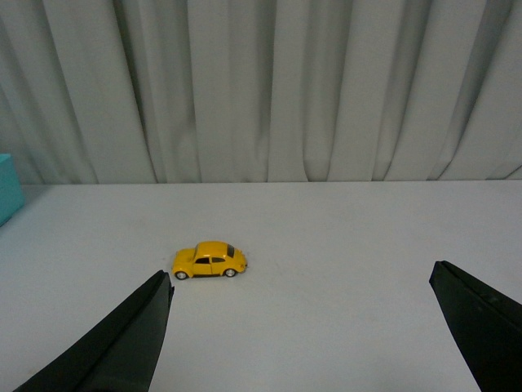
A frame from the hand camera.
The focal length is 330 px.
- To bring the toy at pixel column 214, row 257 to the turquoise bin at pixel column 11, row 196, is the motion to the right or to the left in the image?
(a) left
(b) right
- (a)
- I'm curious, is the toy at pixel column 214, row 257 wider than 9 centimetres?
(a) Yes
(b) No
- (b)
